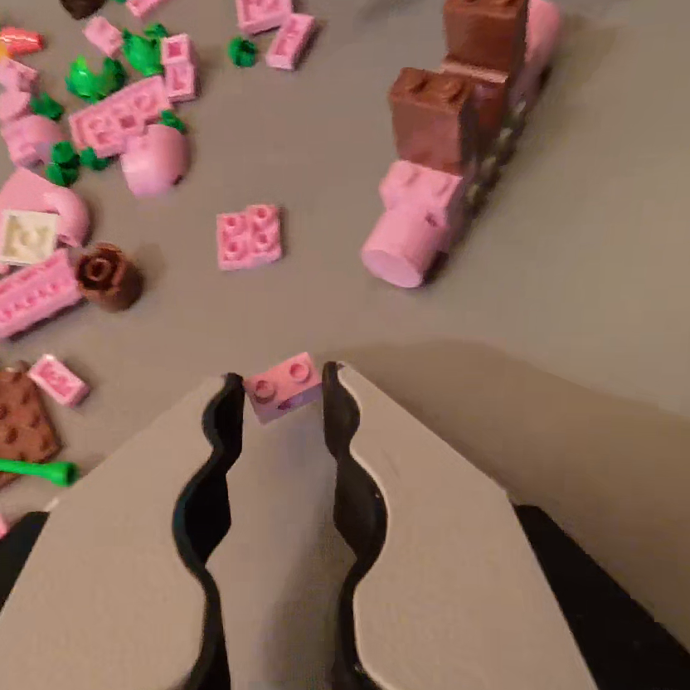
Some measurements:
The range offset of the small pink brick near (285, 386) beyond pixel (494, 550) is fifty-seven millimetres.
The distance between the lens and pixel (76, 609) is seventy-three millimetres.
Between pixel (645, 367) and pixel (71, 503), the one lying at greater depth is pixel (645, 367).
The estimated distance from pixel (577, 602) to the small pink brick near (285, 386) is eighty millimetres.
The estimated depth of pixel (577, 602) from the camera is eighty millimetres.
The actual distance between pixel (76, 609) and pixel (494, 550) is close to fifty-four millimetres.
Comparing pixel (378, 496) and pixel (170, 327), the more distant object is pixel (170, 327).
